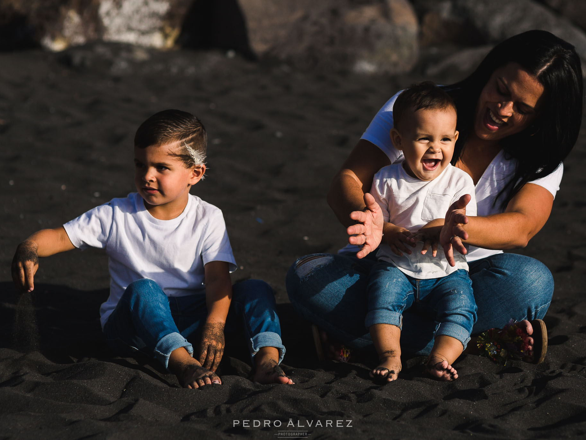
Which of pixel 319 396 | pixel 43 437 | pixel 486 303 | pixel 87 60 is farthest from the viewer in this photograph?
pixel 87 60

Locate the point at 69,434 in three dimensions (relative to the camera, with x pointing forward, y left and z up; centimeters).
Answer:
(363, 63, -60)

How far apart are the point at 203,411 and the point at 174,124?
4.14ft

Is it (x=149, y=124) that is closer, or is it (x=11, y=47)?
(x=149, y=124)

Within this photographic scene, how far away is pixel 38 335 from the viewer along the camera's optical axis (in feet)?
17.9

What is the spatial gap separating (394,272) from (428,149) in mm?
491

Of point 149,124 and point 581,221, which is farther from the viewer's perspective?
point 581,221

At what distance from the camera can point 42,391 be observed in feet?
14.0

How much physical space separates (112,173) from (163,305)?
4722mm

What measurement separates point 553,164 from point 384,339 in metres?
1.21

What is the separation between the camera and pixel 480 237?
4715 millimetres

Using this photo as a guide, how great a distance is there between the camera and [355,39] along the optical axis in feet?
51.3

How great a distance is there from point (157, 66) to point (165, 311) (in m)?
10.1

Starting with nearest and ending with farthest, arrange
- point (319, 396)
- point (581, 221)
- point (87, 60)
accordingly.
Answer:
point (319, 396) → point (581, 221) → point (87, 60)

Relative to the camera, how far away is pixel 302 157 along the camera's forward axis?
1040 cm

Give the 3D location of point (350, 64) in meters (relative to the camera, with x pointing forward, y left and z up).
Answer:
(15.60, -0.70, 1.88)

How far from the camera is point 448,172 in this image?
16.9 feet

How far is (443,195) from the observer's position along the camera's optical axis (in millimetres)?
5055

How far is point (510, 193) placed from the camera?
5414mm

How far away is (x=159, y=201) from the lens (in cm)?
492

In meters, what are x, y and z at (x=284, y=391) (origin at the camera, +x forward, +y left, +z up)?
(4.32, 0.03, -0.57)

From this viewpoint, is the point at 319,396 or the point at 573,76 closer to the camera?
the point at 319,396

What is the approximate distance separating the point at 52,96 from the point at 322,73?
13.8 ft
